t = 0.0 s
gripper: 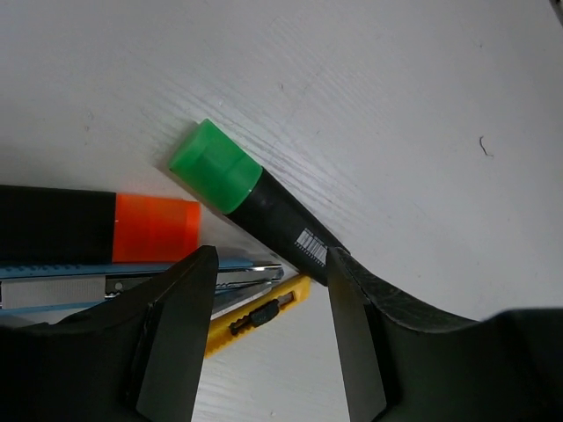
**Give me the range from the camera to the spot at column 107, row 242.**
I'd estimate 125 mm.

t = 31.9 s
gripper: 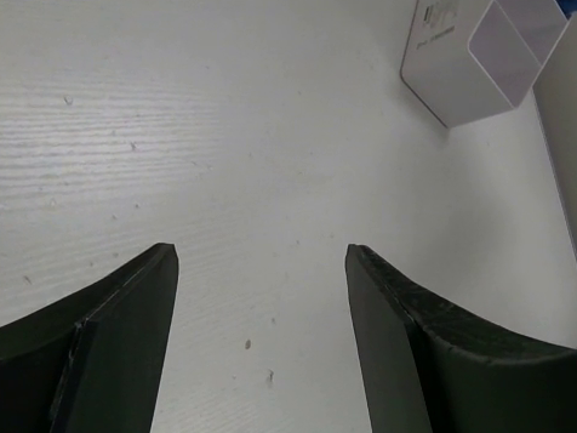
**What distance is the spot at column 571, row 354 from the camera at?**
Roughly 41 mm from the viewpoint.

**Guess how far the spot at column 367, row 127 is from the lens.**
Estimated at 408 mm.

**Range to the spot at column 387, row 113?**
Looks like 431 mm.

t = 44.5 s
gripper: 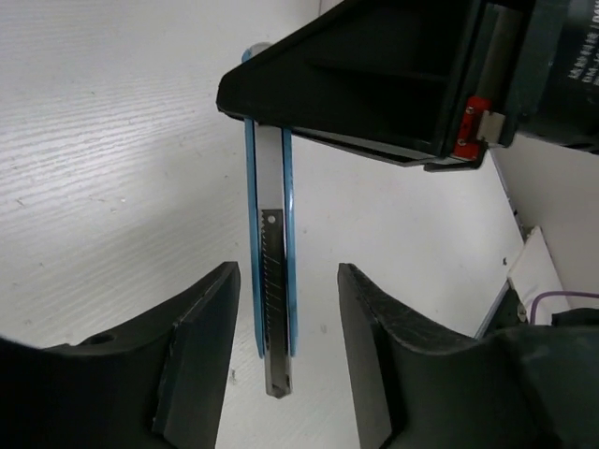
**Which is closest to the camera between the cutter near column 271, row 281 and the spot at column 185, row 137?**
Going with the cutter near column 271, row 281.

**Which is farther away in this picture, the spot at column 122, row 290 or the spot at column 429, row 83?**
Probably the spot at column 122, row 290.

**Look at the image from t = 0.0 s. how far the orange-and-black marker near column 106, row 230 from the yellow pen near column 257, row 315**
Roughly 80 mm.

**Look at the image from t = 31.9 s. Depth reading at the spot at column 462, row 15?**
421 mm.

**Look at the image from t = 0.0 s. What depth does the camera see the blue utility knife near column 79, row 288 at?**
Depth: 127 mm.

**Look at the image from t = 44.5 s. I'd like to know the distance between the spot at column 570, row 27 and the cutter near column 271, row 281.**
~134 mm

